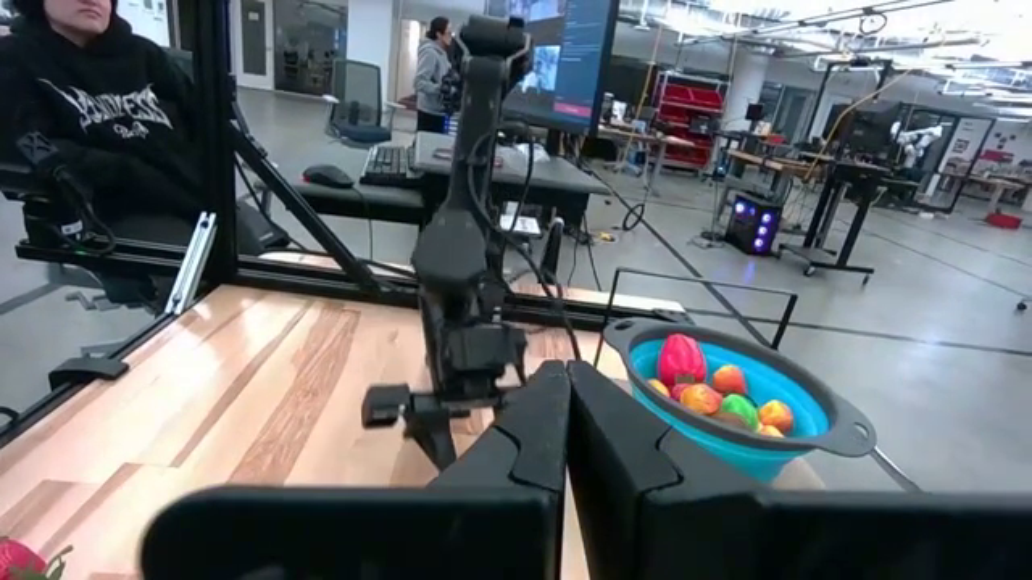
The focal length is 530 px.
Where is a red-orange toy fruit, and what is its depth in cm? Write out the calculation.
Position in the image: (700, 397)
Endpoints: (685, 388), (717, 410)
Apparent span = √((717 - 685)² + (410 - 388)²) = 39 px
Real span ≈ 3.2 cm
Depth = focal length × real span / apparent span = 530 × 3.2 / 39 = 43.5 cm
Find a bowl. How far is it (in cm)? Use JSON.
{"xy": [832, 429], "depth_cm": 42.5}
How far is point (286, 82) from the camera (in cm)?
471.4
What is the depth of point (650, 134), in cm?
508.4
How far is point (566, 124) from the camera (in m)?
1.08
